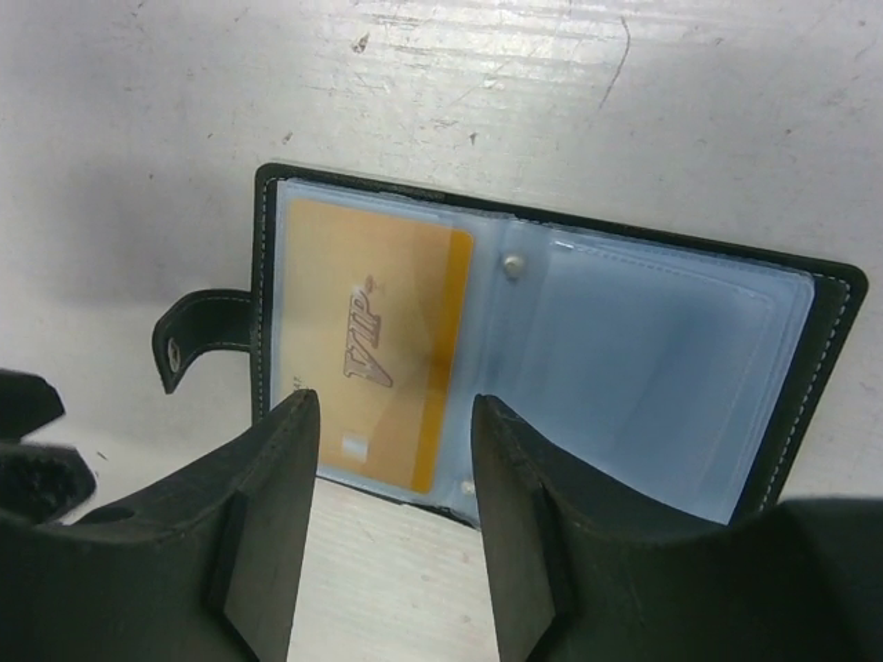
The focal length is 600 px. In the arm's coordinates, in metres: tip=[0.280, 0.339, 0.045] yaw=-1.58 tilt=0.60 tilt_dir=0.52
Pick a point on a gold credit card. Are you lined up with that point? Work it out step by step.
Gold credit card: pixel (374, 265)
Spot straight below the gripper: (424, 361)
Gap right in the image ≈ -0.015 m
Gap up in the image ≈ 0.028 m
Image right, in the arm's axes = (cos(yaw), sin(yaw)) = (cos(-1.58), sin(-1.58)) = (-0.009, -1.000)
Image up, in the arm's axes = (-sin(yaw), cos(yaw)) = (1.000, -0.009)
Move = gap right × image right + gap up × image up = -0.015 × (-0.009, -1.000) + 0.028 × (1.000, -0.009) = (0.028, 0.015) m
New position = tip + move = (0.280, 0.339) + (0.028, 0.015) = (0.308, 0.354) m
Length of the move = √(0.028² + 0.015²) = 0.032 m
Lined up (within 0.02 m)? 0.032 ≥ 0.02, so no
